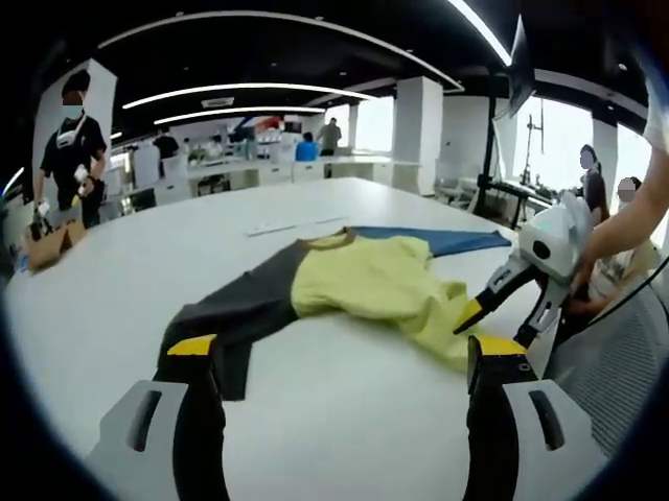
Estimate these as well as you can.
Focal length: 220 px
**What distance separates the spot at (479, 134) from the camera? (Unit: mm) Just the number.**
3485

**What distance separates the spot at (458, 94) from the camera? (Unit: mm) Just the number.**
3527

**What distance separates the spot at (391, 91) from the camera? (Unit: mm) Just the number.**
4253

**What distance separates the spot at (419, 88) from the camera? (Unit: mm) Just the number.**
3225

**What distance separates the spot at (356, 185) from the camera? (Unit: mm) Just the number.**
1070

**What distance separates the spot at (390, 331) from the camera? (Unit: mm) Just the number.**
244

